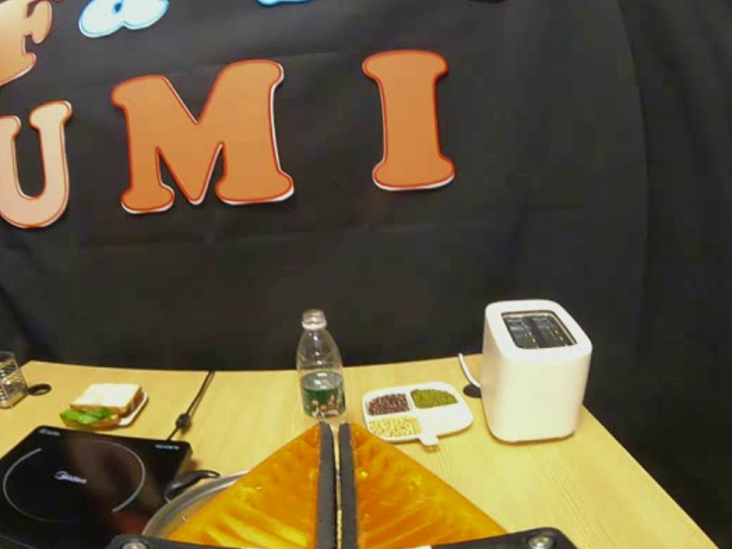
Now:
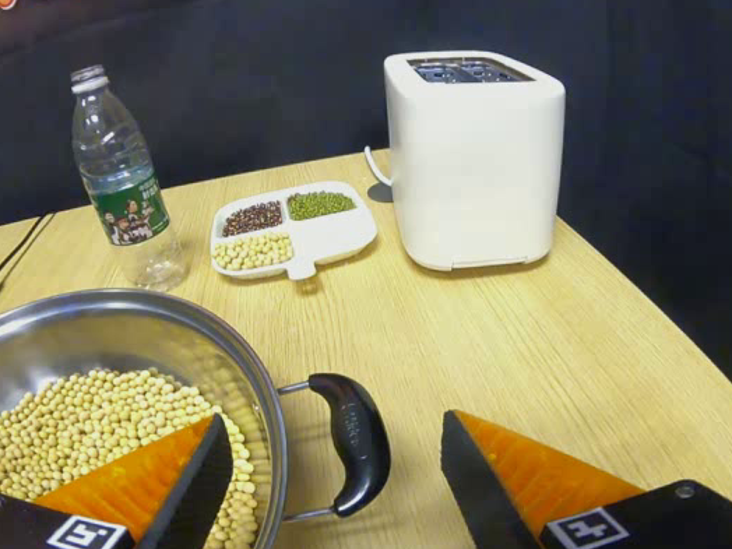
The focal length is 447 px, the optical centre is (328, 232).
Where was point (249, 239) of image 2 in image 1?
[391, 418]
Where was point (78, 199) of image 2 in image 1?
[237, 365]
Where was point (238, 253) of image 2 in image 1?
[387, 427]
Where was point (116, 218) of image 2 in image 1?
[319, 403]
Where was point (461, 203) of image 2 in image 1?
[525, 407]
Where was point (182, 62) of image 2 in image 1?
[333, 275]
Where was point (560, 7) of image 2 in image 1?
[610, 234]
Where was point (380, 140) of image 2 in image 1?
[470, 350]
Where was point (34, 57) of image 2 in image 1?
[214, 253]
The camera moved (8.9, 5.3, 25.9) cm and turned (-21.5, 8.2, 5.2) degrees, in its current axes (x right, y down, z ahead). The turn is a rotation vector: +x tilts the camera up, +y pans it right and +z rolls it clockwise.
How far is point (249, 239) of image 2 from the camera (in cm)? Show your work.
Match in image 1: (391, 418)
Lens distortion: too large to triangulate
Depth by eye: about 39.4 cm
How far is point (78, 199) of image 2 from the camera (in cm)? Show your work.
Match in image 1: (237, 365)
Lens distortion: too large to triangulate
Depth by eye: about 64.2 cm
